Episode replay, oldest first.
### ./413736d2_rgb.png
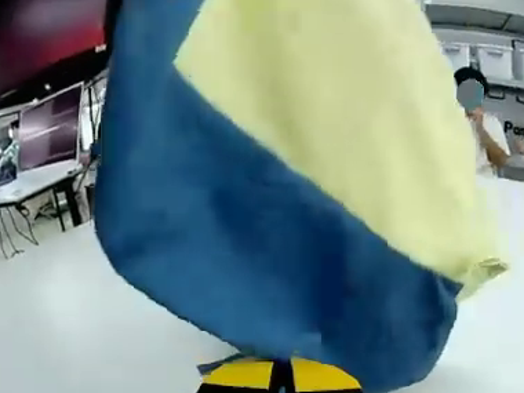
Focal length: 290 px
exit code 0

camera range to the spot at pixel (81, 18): 0.565 m.
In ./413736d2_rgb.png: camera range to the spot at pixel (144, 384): 0.193 m.
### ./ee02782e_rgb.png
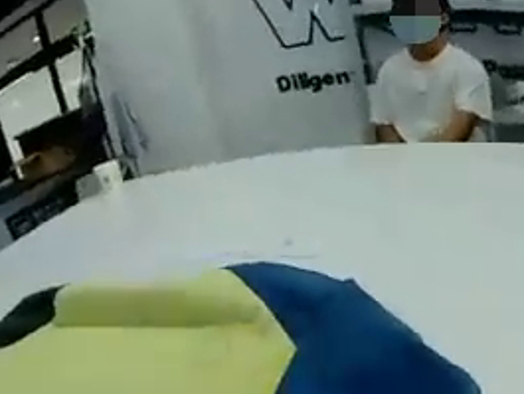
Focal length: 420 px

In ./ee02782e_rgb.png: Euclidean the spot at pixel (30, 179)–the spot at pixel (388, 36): 2.365 m.
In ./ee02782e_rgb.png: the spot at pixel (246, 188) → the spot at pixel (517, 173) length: 0.499 m.
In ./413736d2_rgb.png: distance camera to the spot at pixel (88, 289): 0.349 m.
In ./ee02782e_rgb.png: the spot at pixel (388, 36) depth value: 2.366 m.
